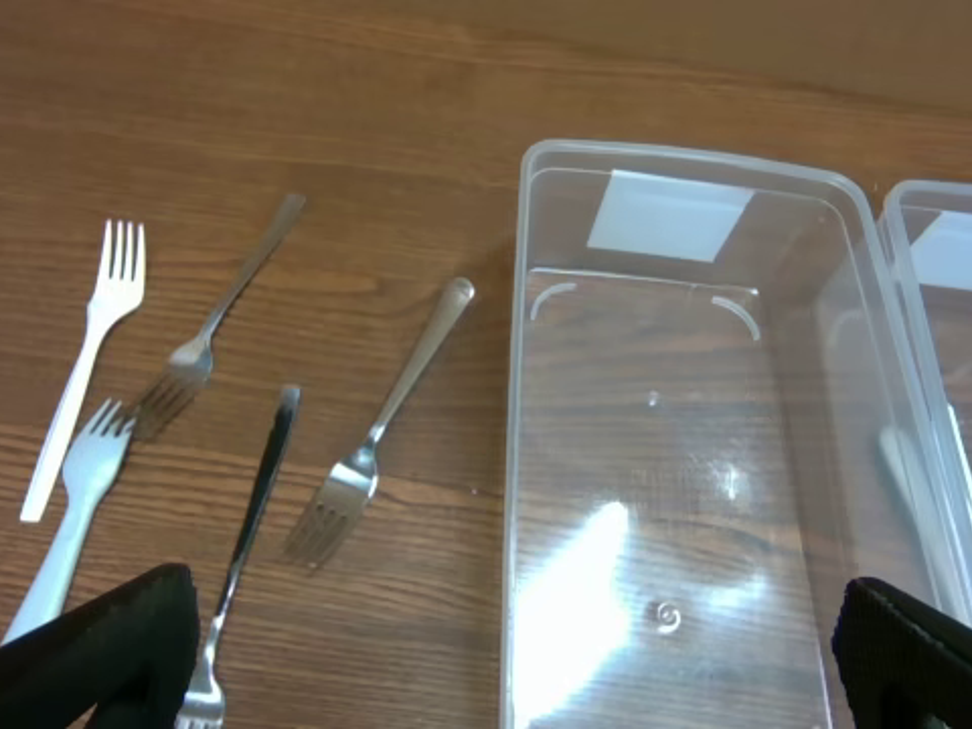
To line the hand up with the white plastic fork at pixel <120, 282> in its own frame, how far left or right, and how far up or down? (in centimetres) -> 23.2 centimetres left, 5.1 centimetres down
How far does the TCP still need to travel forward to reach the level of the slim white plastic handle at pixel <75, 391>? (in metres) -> ~0.233 metres
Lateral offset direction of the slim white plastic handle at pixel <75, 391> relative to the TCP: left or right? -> left
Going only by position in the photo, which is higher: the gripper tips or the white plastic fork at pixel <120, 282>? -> the white plastic fork at pixel <120, 282>
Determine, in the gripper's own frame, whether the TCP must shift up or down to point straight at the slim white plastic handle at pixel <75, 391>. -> down
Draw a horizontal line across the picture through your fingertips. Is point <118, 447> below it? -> no
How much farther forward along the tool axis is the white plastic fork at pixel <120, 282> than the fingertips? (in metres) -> ~0.290 metres
